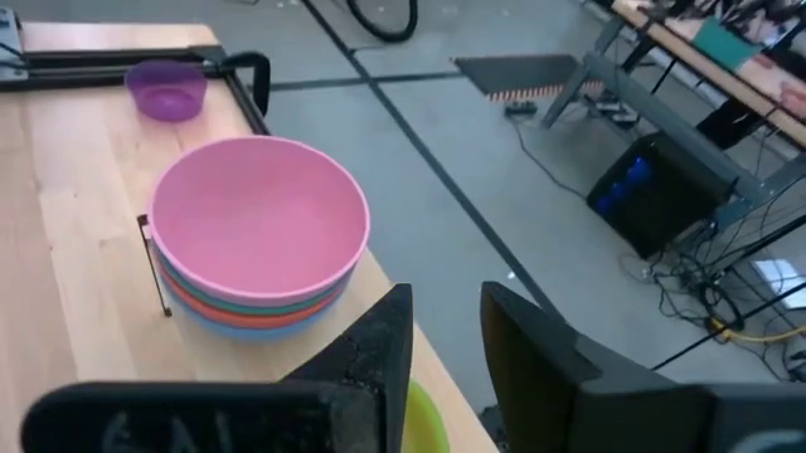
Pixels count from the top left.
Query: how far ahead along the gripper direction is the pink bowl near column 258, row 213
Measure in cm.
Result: around 22.8 centimetres
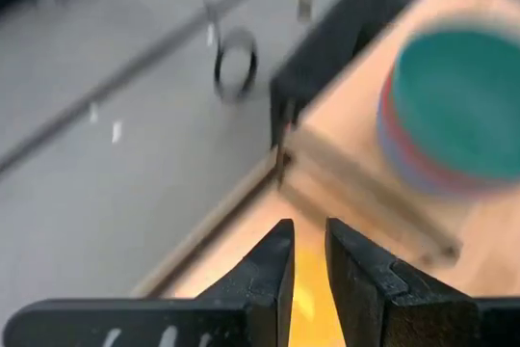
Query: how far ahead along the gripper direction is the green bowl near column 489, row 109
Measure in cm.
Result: around 18.3 centimetres
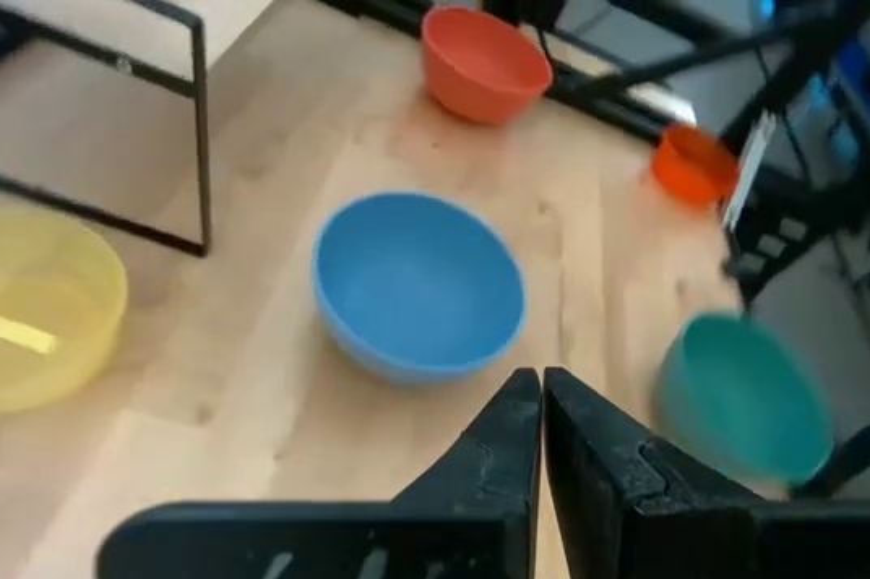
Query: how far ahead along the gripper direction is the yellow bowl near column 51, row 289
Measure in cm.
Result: around 20.1 centimetres
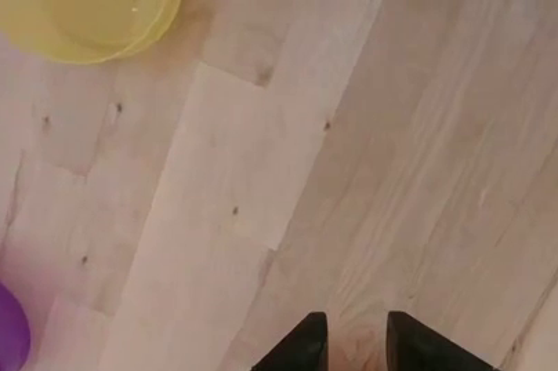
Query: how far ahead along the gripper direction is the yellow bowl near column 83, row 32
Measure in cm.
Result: around 21.4 centimetres
